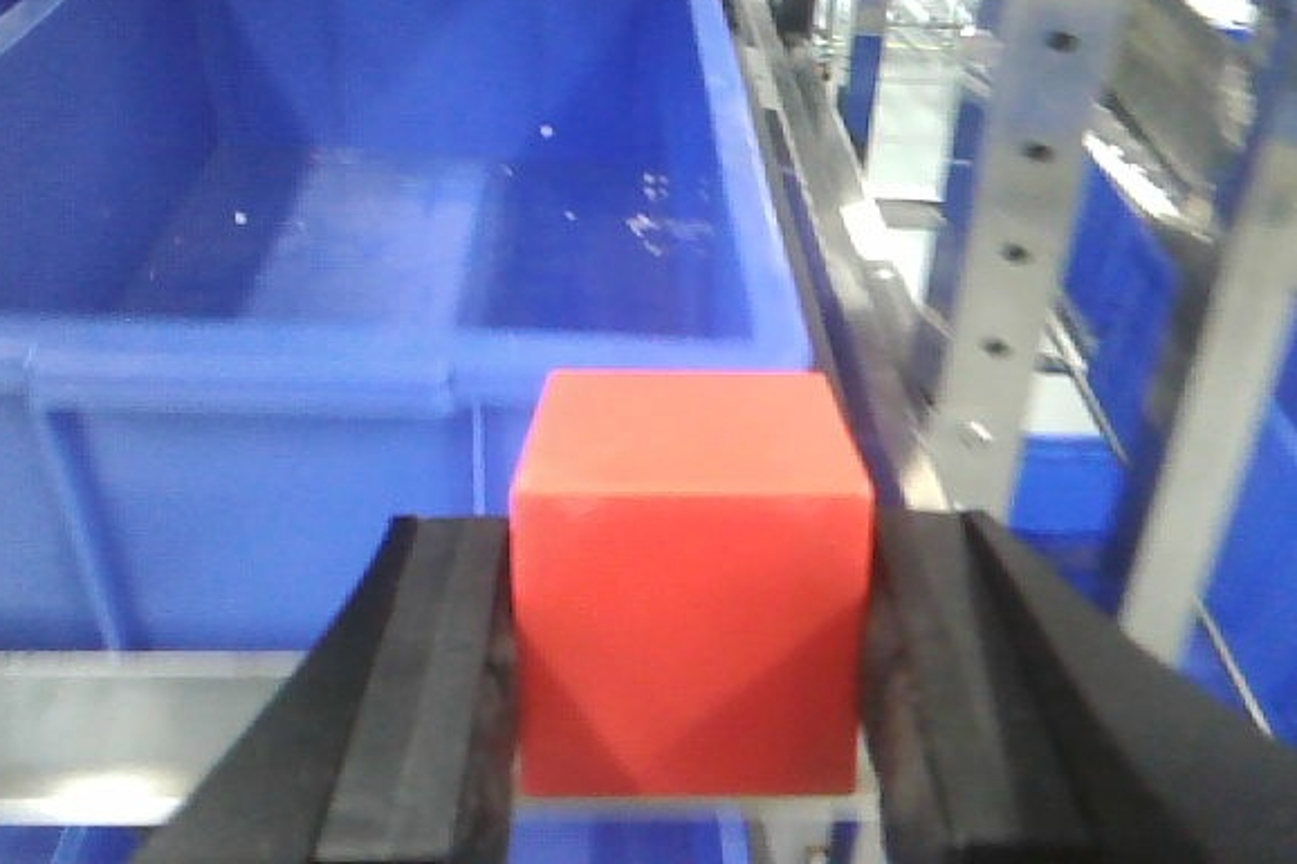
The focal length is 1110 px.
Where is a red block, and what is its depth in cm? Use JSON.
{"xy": [694, 506], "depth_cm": 9.8}
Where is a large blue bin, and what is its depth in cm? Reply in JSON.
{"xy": [324, 178], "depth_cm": 76.1}
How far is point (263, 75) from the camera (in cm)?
75.3
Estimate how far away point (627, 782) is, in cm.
10.7
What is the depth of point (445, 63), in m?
0.75
